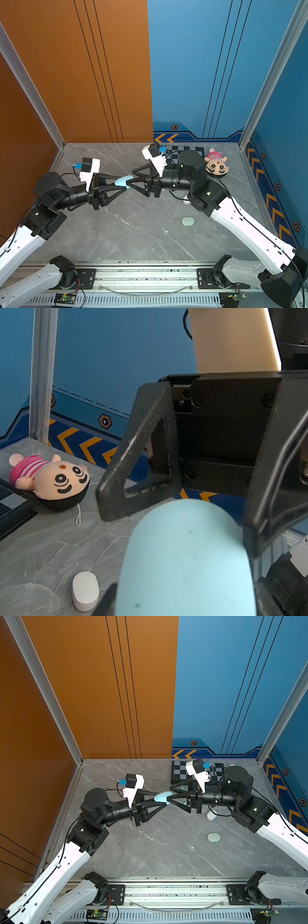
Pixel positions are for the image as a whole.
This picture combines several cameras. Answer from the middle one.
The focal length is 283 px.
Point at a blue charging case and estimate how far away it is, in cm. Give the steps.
Pixel: (185, 609)
Edges: (116, 597), (254, 597)
Span in the image = 254 - 116 = 138 px
True span: about 3.9 cm
Distance = focal length * true span / span in the image = 283 * 3.9 / 138 = 8.0 cm
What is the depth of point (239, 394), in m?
0.153
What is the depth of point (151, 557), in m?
0.088
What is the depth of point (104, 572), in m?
0.542
